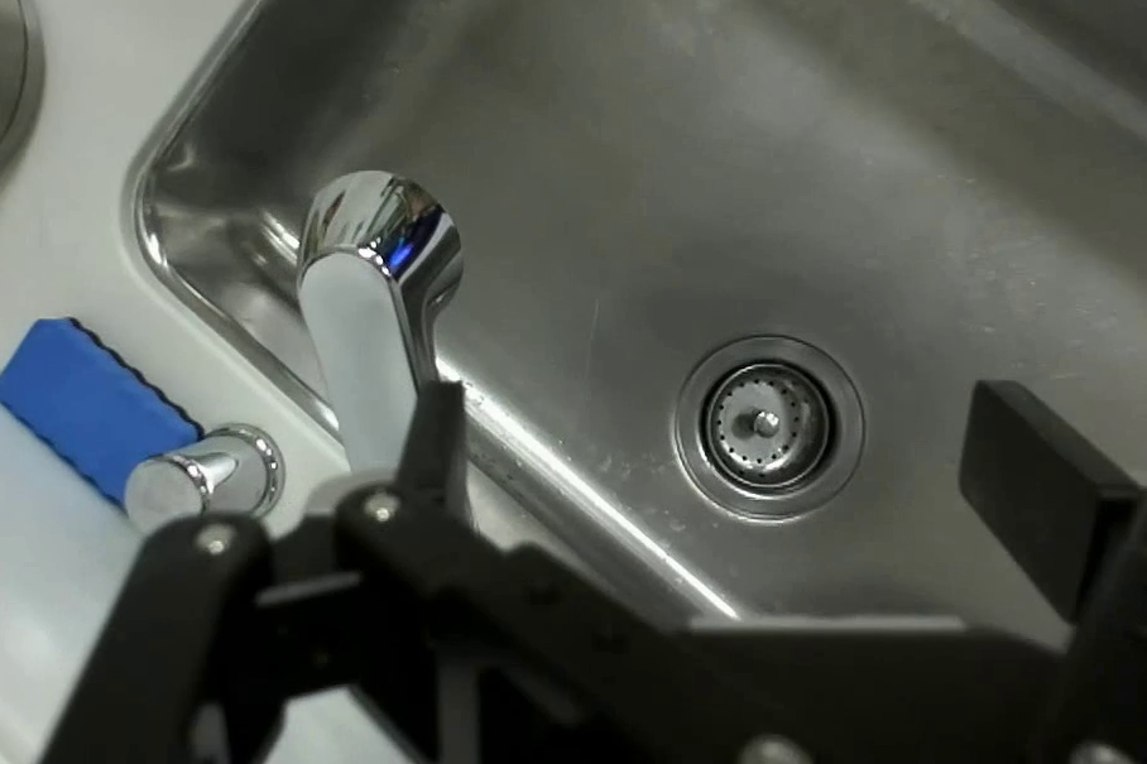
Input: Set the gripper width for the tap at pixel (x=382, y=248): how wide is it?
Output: about 4.5 centimetres
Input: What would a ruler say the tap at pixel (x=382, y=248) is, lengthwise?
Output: about 9.1 centimetres
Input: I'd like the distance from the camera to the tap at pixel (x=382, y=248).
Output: about 29.8 centimetres
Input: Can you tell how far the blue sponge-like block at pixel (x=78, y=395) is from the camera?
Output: about 49.2 centimetres
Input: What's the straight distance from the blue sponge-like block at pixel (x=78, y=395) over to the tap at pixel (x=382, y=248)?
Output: about 28.2 centimetres
